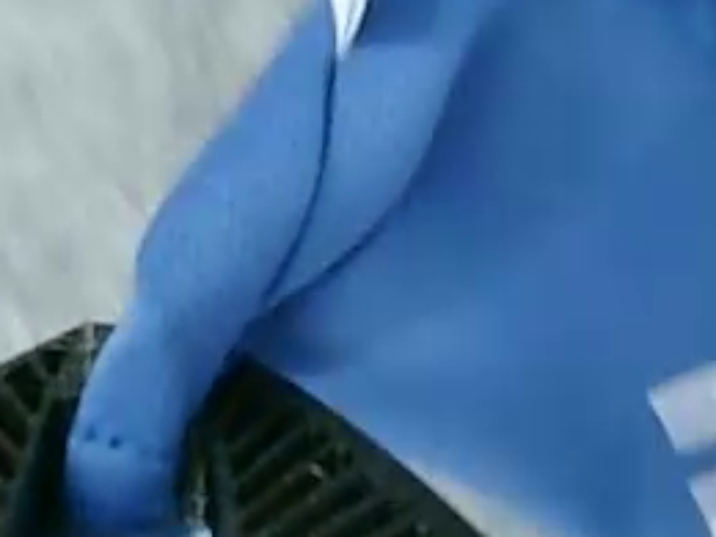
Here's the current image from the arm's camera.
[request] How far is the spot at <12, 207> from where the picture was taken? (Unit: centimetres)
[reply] roughly 21.2 centimetres
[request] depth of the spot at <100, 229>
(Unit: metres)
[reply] roughly 0.215 metres
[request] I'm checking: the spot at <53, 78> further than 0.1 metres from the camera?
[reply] yes
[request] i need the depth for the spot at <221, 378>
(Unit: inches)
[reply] roughly 4.9 inches
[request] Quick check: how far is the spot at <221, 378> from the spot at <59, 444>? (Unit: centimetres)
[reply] roughly 1.7 centimetres
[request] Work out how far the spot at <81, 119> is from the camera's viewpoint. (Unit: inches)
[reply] roughly 8.1 inches
